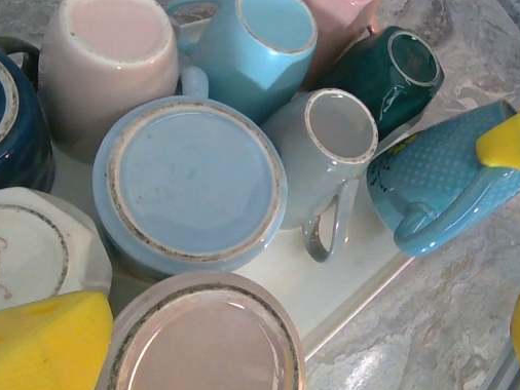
If your gaze crosses the photo side to side and lands on the blue mug near [10, 145] earlier than the light-blue mug near [431, 189], which edge is it heading toward, right or left? Answer in JSON.
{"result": "right"}
If the blue mug near [10, 145] is tapped gently on its right side as the camera sees it, so it shifts a bit, are the light-blue mug near [431, 189] and the blue mug near [10, 145] further apart or closer together afterwards? Answer in JSON.
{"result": "further apart"}
If a grayscale depth render shows close things white and distant things black, which would be whiter, the blue mug near [10, 145] or the light-blue mug near [431, 189]? Answer in JSON.
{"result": "the blue mug"}
